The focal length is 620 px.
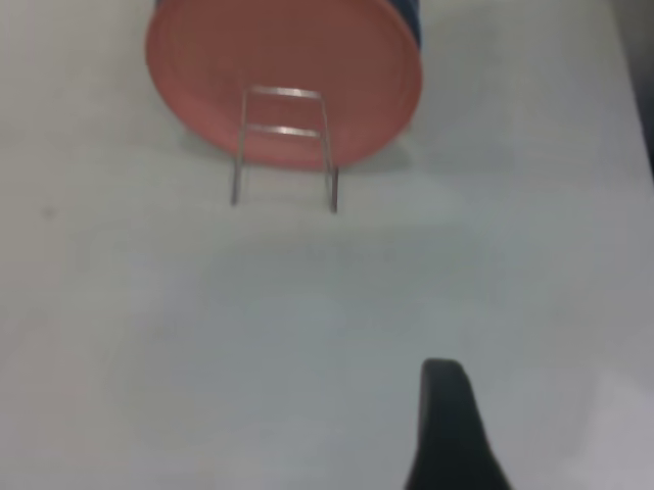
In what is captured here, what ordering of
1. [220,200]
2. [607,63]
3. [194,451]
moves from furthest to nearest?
[607,63] → [220,200] → [194,451]

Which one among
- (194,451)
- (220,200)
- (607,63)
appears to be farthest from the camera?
(607,63)

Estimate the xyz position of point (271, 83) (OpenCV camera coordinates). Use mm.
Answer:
(-40, -135, 502)

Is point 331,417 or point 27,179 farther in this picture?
point 27,179

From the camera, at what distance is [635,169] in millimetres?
547

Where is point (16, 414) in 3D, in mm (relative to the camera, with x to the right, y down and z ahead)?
(-212, 115, 436)

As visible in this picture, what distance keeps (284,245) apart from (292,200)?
43 millimetres

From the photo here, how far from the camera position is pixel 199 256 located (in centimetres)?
49.4

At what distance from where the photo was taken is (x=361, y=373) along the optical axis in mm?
459

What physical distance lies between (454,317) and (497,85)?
0.24 meters

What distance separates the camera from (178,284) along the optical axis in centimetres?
48.3

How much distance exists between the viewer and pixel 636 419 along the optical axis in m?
0.45

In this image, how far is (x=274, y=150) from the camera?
1.722 feet

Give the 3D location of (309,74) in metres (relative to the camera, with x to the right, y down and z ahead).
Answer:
(-0.010, -0.141, 0.497)

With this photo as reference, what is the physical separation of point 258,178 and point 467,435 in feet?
1.47

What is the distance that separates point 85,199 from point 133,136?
0.234 ft

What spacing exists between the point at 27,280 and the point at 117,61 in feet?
0.73

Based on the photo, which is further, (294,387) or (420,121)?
(420,121)

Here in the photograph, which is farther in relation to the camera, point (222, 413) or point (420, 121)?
point (420, 121)

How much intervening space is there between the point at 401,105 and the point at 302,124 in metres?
0.09

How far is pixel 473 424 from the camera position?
0.10 meters

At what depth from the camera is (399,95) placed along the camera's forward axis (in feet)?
1.60

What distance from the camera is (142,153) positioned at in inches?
21.08
